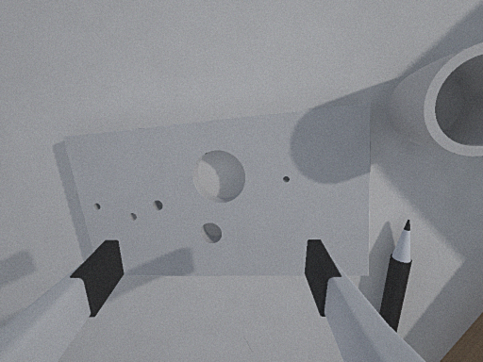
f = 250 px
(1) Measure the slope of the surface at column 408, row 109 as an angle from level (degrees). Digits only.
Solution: 89
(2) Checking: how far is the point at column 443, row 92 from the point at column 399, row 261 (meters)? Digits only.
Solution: 0.109
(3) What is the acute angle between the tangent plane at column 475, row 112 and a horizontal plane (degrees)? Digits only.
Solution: 86
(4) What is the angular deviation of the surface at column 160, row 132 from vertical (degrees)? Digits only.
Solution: 90
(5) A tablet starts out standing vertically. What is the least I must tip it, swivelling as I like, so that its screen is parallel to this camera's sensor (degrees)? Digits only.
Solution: 74
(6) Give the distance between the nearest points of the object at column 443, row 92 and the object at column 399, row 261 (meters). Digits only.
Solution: 0.050
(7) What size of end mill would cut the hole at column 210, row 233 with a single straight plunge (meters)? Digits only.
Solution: 0.017
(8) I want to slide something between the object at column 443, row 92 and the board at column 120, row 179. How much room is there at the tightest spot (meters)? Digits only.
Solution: 0.012
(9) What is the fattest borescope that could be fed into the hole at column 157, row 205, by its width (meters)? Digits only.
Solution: 0.008
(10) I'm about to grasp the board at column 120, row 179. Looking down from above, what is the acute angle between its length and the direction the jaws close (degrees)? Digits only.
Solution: 6
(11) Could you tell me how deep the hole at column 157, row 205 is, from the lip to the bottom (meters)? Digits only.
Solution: 0.009
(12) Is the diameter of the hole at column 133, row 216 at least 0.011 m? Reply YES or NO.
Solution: NO
